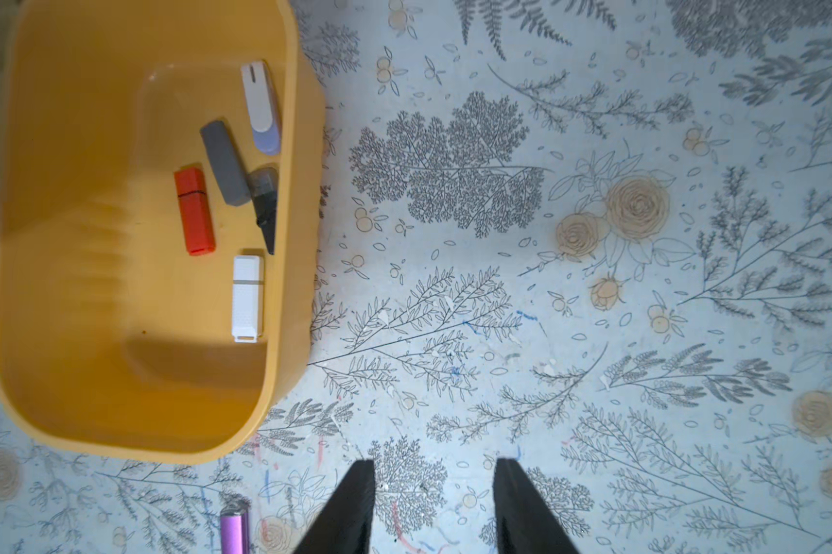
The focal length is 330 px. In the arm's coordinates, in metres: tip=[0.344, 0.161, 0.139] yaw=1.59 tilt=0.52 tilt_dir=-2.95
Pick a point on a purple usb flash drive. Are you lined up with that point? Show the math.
Purple usb flash drive: at (234, 537)
Spot straight below the gripper: (454, 382)
Offset right in the picture ≈ -0.151 m
Offset up in the picture ≈ -0.101 m
Picture right, in the arm's axes = (cos(yaw), sin(yaw)) = (cos(1.59), sin(1.59)) = (-0.019, 1.000)
Picture up, in the arm's axes = (-sin(yaw), cos(yaw)) = (-1.000, -0.019)
Move = offset right × picture right + offset up × picture up = -0.151 × (-0.019, 1.000) + (-0.101) × (-1.000, -0.019) = (0.104, -0.149) m
New position = tip + move = (0.344, 0.161) + (0.104, -0.149) = (0.448, 0.012) m
Length of the move = √(0.104² + (-0.149)²) = 0.182 m
Lined up (within 0.02 m)? 0.182 ≥ 0.02, so no
